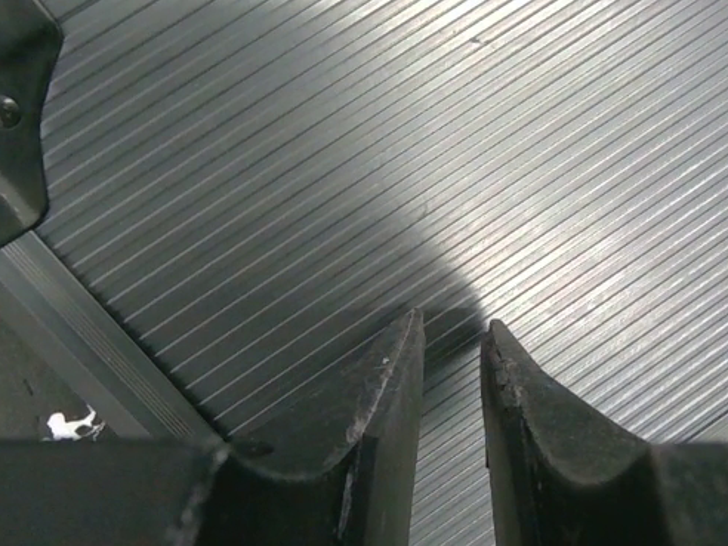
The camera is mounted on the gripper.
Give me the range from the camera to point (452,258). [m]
0.144
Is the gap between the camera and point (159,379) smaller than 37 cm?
Yes.
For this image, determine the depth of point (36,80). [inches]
5.0
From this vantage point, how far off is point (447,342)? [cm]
15.0
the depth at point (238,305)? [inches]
5.6
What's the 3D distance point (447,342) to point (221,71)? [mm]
76
